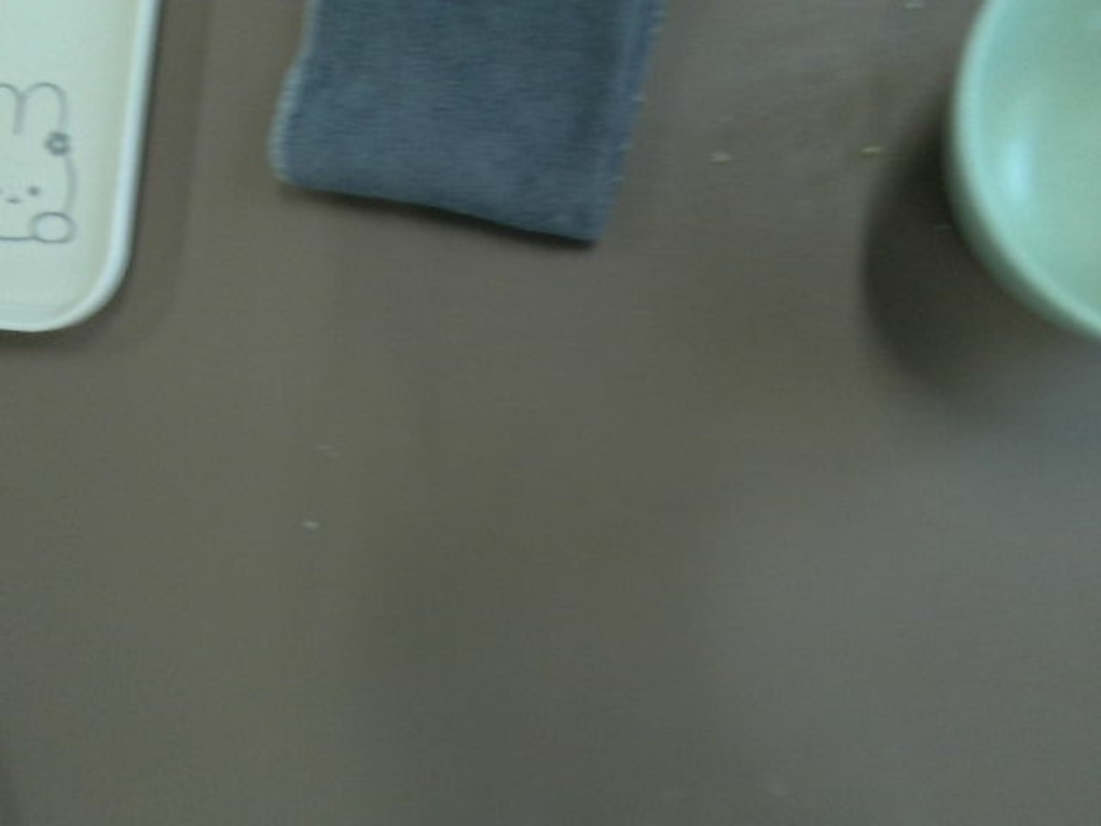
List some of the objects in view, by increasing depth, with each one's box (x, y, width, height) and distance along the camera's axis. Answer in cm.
1. blue cloth: [270, 0, 391, 239]; 27.1 cm
2. white tray: [0, 0, 160, 330]; 30.3 cm

